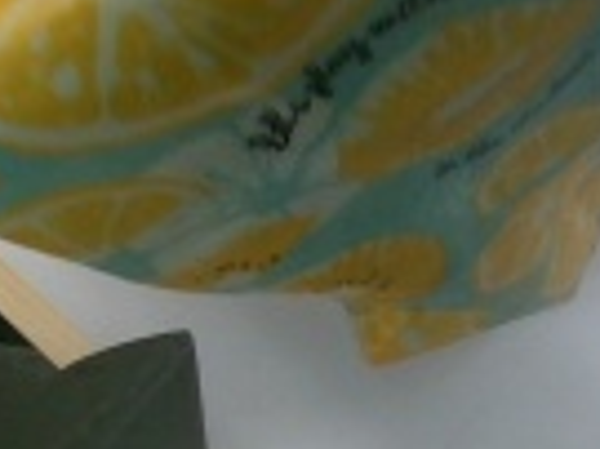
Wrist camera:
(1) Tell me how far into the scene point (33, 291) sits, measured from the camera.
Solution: 0.388 meters
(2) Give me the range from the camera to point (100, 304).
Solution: 0.380 meters
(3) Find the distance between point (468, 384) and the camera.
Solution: 0.345 meters
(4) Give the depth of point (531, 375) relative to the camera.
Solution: 0.340 meters
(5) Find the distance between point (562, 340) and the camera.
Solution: 0.336 meters
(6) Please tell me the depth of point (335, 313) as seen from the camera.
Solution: 0.357 meters
